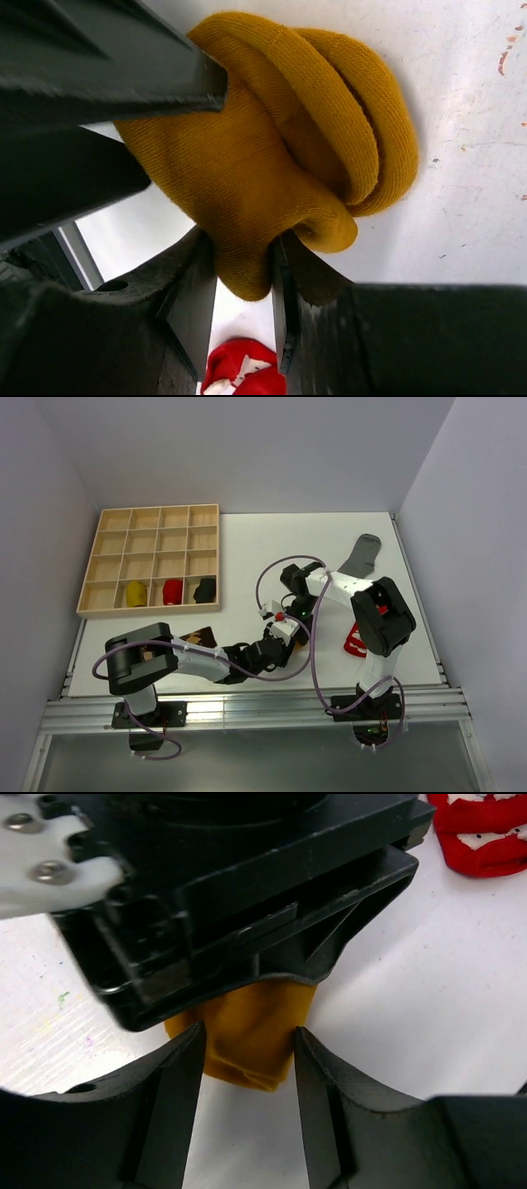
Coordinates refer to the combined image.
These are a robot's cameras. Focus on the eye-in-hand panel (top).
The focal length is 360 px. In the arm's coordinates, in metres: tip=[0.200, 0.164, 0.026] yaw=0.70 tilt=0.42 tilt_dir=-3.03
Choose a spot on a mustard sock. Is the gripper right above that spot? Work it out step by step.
Mustard sock: at (268, 169)
Going straight down, the gripper lands at: (260, 193)
Offset right in the image ≈ 0.013 m
Offset up in the image ≈ 0.035 m
Image right, in the arm's axes = (cos(yaw), sin(yaw)) = (cos(0.70), sin(0.70)) = (0.765, 0.644)
Image up, in the arm's axes = (-sin(yaw), cos(yaw)) = (-0.644, 0.765)
Move = offset right × image right + offset up × image up = 0.013 × (0.765, 0.644) + 0.035 × (-0.644, 0.765) = (-0.013, 0.035) m
Goal = tip + move = (0.200, 0.164) + (-0.013, 0.035) = (0.187, 0.199) m
Length of the move = √((-0.013)² + 0.035²) = 0.037 m
Lined up (within 0.02 m)? 0.037 ≥ 0.02, so no
